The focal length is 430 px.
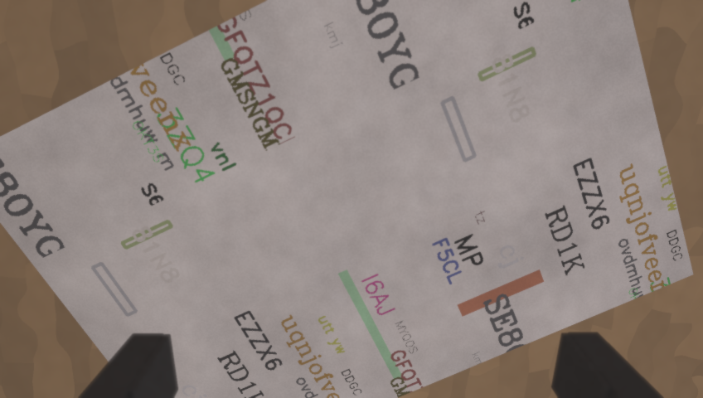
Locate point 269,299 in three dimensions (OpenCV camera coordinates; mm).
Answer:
(-42, 51, 218)

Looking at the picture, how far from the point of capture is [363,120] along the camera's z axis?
0.194 meters

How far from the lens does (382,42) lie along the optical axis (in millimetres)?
185

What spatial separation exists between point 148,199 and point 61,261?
0.179 feet

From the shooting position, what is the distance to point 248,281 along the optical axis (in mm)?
214

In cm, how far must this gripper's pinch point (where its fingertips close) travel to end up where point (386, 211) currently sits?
11.2

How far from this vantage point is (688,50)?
0.632 feet

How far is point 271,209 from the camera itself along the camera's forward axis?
204mm

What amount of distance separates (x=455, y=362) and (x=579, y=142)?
0.131 m

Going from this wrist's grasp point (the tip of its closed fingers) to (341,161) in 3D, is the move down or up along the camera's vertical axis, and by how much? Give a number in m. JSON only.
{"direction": "up", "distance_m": 0.056}

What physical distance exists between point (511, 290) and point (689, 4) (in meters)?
0.152

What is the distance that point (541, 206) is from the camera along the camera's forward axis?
0.211 meters

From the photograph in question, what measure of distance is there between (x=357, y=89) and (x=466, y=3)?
0.058 meters

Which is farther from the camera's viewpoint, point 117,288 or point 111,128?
point 117,288

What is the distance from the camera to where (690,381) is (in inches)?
9.76

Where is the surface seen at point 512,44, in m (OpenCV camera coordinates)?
(0.071, -0.068, 0.188)

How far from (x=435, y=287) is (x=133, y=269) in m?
0.150

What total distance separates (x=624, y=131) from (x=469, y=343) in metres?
0.131

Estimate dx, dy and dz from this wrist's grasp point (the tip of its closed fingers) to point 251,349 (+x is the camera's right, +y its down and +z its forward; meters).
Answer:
(-0.056, 0.041, 0.125)

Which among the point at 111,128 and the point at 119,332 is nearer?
the point at 111,128

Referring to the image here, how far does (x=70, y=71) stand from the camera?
0.182 m

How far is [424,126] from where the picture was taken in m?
0.196

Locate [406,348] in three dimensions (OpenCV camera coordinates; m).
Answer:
(0.030, 0.081, 0.231)
